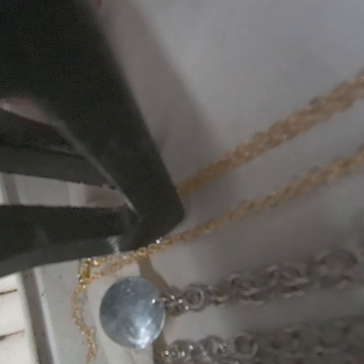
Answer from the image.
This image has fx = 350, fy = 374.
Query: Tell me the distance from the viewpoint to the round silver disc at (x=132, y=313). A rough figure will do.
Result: about 0.09 metres
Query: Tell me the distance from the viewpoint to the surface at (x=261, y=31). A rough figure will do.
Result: about 0.08 metres
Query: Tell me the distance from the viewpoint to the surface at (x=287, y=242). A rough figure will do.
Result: about 0.08 metres
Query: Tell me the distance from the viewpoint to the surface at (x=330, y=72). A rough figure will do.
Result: about 0.07 metres
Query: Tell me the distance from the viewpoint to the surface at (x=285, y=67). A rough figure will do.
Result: about 0.08 metres
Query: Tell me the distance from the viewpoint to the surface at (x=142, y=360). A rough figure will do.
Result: about 0.10 metres
